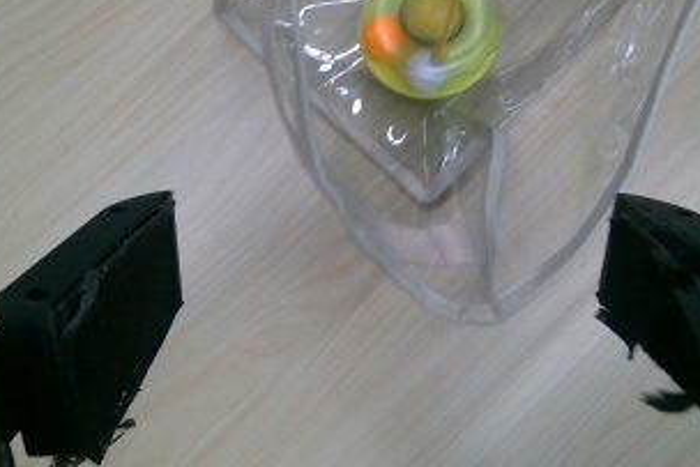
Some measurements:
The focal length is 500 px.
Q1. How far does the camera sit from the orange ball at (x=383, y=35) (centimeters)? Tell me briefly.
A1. The orange ball at (x=383, y=35) is at a depth of 30.2 cm.

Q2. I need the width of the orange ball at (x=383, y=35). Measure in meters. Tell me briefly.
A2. To fit around the orange ball at (x=383, y=35), the fingers should spread 0.025 m.

